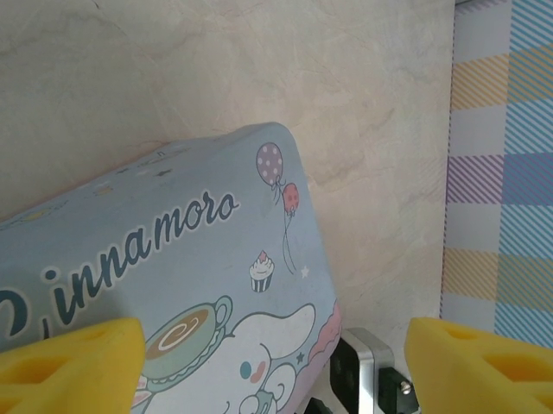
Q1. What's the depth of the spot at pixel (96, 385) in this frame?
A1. 7.1 centimetres

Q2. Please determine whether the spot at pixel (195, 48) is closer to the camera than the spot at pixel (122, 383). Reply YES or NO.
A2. NO

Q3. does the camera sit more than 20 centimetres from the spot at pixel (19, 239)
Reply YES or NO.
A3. NO

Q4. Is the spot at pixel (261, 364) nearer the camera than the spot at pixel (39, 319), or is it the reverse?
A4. The spot at pixel (39, 319)

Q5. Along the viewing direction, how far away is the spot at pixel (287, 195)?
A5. 14.6 centimetres

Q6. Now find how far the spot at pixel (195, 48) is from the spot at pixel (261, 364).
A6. 17.2 centimetres

